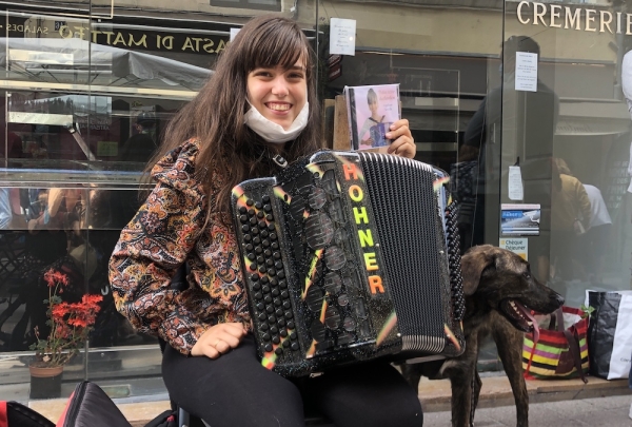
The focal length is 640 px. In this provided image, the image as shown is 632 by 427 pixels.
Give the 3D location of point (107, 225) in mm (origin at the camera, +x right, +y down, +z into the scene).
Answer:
(-1413, 79, 4363)

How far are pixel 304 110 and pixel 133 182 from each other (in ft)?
8.64

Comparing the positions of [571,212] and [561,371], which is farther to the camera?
[571,212]

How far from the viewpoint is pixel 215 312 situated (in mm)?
1955

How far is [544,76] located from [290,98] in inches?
164

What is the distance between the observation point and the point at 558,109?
5688mm

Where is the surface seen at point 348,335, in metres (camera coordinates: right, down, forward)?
(0.08, 0.30, 1.60)

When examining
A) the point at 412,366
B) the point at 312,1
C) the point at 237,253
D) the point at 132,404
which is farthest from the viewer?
the point at 312,1

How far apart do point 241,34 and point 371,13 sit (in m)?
3.55

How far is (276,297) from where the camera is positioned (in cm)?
167

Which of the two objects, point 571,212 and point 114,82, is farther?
point 571,212

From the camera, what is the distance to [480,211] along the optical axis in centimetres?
539

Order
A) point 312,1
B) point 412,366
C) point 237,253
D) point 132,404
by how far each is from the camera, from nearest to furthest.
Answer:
point 237,253
point 412,366
point 132,404
point 312,1

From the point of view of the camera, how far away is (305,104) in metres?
2.09

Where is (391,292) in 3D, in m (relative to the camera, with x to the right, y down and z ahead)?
(0.20, 0.20, 1.67)

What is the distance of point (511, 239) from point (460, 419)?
2.54m

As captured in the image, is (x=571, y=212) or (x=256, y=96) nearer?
(x=256, y=96)

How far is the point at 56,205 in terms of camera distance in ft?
14.2

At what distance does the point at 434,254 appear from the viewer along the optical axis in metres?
1.88

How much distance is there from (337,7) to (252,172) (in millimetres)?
3448

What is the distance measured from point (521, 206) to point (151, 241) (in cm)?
415

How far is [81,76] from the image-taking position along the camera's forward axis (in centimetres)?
452

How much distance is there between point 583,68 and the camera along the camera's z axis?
572 centimetres
